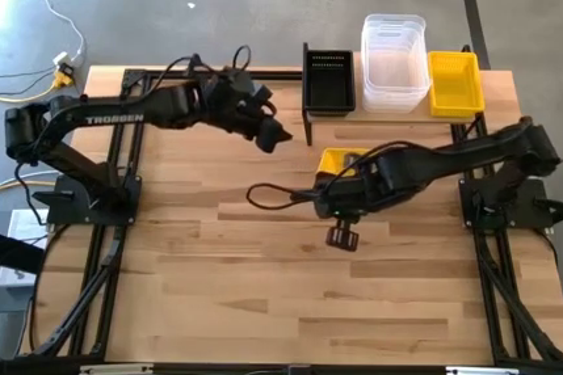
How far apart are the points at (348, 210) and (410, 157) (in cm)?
12.4
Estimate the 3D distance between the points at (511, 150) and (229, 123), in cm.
49.3
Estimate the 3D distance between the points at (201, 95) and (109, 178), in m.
0.313
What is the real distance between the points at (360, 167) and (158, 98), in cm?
37.3
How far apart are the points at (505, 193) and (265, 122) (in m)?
0.522
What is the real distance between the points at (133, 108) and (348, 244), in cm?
44.2
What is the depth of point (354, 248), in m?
0.736
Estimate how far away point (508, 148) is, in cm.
61.7
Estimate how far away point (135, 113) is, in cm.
71.6
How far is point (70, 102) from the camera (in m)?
0.679
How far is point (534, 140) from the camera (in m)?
0.672
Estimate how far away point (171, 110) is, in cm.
73.7
